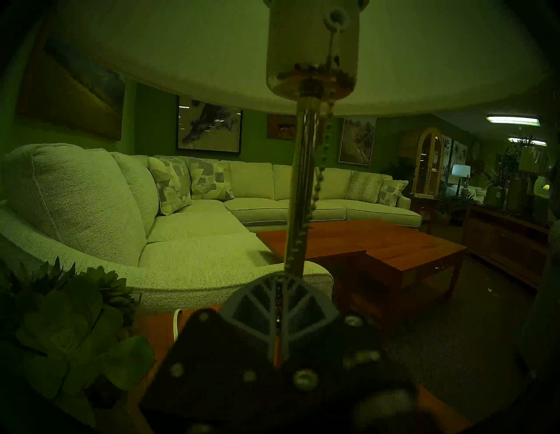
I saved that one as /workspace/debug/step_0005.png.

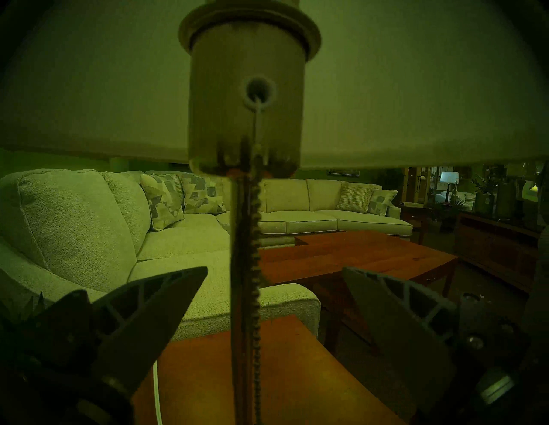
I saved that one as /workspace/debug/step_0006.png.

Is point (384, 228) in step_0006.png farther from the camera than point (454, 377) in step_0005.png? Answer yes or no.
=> Yes
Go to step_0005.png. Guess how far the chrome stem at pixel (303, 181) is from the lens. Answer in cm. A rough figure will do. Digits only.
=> 11
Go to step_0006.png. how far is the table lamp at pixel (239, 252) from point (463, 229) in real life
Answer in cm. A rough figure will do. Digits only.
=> 340
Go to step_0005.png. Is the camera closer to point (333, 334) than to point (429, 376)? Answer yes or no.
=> Yes
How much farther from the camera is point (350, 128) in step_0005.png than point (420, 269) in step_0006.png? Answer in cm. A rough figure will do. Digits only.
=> 211
